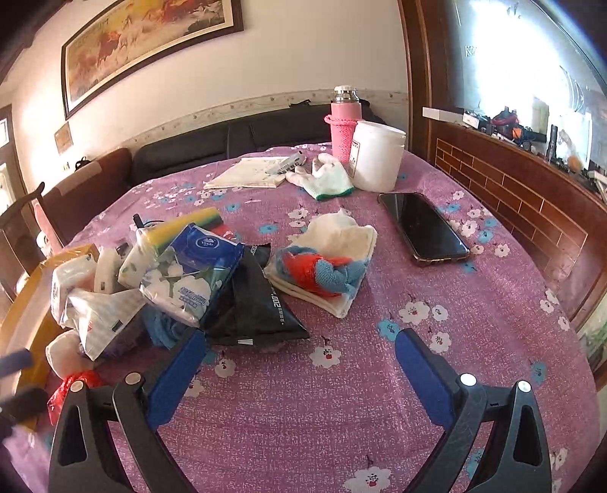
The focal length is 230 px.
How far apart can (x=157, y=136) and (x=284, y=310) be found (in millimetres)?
1995

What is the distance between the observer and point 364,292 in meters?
0.20

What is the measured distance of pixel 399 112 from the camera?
141.5 cm

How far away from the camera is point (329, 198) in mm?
341

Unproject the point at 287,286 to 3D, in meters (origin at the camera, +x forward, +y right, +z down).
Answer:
(0.206, -0.011, 0.022)

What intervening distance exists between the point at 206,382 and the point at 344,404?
0.328 feet

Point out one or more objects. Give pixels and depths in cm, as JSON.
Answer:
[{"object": "red-and-blue knitted toy", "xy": [322, 275], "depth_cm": 17.9}, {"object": "black packet", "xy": [258, 303], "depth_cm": 15.7}, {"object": "blue tissue pack", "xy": [193, 273], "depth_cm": 14.9}, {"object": "purple floral tablecloth", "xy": [342, 409], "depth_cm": 12.5}, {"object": "phone", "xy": [423, 226], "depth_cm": 26.2}, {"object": "folded white cloth", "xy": [342, 242], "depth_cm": 22.4}]

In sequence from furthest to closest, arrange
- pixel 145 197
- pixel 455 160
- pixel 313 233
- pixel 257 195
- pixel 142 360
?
pixel 455 160
pixel 145 197
pixel 257 195
pixel 313 233
pixel 142 360

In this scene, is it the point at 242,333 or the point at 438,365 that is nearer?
the point at 438,365

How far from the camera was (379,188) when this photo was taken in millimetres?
347

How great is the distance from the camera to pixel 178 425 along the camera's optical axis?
117mm

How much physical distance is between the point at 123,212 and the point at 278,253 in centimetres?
52.6

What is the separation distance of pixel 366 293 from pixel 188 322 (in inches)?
5.83

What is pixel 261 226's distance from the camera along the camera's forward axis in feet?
1.02

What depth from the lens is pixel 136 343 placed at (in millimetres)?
161

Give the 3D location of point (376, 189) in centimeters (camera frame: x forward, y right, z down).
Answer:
(34.8, 12.3, -11.7)

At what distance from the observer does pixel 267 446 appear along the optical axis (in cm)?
10.9

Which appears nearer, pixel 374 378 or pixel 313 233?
pixel 374 378
